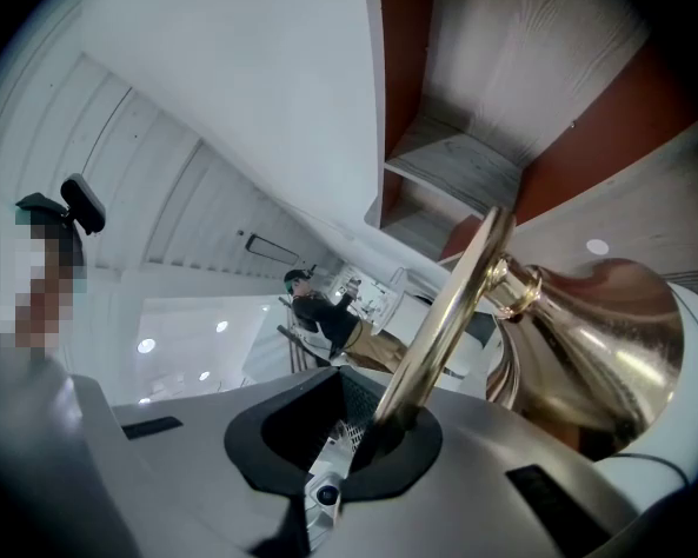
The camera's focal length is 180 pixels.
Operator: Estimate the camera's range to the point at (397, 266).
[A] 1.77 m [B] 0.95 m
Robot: [A] 1.77 m
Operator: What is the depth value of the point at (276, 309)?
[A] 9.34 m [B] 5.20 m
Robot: [B] 5.20 m
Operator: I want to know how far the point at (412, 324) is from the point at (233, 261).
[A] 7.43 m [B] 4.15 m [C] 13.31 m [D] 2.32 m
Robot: [D] 2.32 m
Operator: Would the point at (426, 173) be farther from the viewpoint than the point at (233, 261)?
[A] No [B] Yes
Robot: [A] No
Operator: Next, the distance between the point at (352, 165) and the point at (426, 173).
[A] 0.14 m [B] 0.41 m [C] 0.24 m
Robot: [B] 0.41 m
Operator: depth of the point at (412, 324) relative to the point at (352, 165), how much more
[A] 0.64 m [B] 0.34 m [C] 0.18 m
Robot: [A] 0.64 m
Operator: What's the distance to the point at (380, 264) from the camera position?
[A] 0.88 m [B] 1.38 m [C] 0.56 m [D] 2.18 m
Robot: [D] 2.18 m
